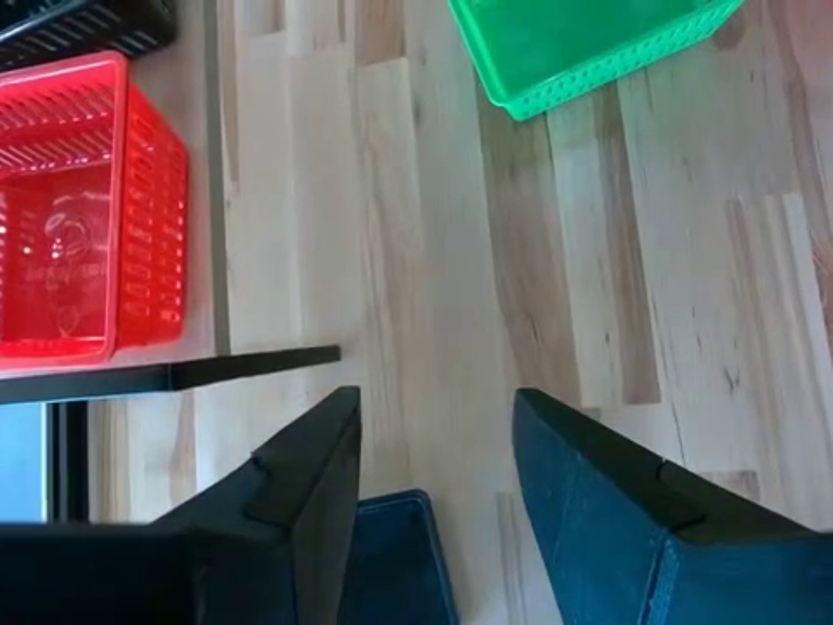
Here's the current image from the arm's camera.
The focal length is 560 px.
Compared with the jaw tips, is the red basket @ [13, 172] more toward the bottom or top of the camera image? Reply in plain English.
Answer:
The red basket @ [13, 172] is closer to the top edge than the jaw tips.
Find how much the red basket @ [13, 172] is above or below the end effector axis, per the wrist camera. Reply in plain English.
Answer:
The gripper's vertical error to the red basket @ [13, 172], expressed in its own frame, is 2.8 centimeters up.
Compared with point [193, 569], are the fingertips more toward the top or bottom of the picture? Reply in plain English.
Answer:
The fingertips are closer to the top edge than point [193, 569].
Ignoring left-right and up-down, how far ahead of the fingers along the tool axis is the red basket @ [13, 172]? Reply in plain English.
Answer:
Moving straight along its axis, the tool tip reaches the level of the red basket @ [13, 172] after 19.1 centimeters.
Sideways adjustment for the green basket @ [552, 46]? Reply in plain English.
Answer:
To be in line with the green basket @ [552, 46], the fingertips should slide 9.1 centimeters to the right.
